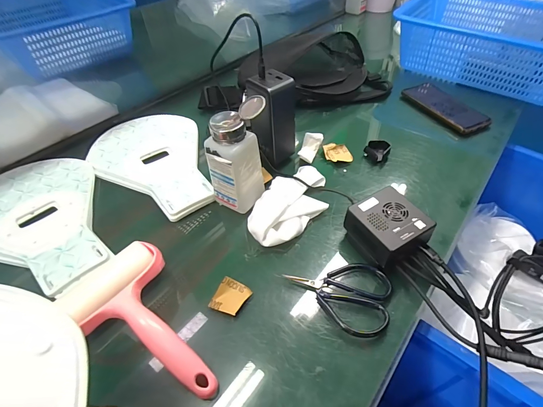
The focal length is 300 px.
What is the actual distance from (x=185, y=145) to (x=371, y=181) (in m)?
0.31

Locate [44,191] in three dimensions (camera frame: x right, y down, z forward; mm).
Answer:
(-328, -16, 466)

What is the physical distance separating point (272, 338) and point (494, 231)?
578 mm

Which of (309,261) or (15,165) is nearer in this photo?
(309,261)

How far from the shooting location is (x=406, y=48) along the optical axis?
658 mm

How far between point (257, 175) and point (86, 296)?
226 mm

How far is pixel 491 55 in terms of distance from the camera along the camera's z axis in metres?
0.57

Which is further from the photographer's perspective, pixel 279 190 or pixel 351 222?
pixel 279 190

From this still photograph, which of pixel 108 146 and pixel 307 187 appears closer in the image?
pixel 307 187

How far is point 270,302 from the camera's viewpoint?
334 millimetres

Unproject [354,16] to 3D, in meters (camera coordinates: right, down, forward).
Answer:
(0.283, -0.640, 1.024)

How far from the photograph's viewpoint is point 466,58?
0.60 meters

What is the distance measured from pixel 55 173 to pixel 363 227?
469 mm

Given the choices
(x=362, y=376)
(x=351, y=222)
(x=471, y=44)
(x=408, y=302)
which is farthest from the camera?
(x=471, y=44)

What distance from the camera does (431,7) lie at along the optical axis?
782 mm

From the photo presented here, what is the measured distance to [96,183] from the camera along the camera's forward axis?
0.49 m

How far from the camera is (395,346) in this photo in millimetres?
299

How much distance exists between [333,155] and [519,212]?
0.52 m

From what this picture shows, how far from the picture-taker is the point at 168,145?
21.02 inches

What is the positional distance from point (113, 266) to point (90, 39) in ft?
2.18

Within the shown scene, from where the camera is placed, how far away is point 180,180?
0.46 m

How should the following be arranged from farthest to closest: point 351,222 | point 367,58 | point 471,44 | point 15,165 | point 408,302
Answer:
point 367,58
point 471,44
point 15,165
point 351,222
point 408,302

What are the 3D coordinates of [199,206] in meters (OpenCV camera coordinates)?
(-0.100, 0.004, 0.434)
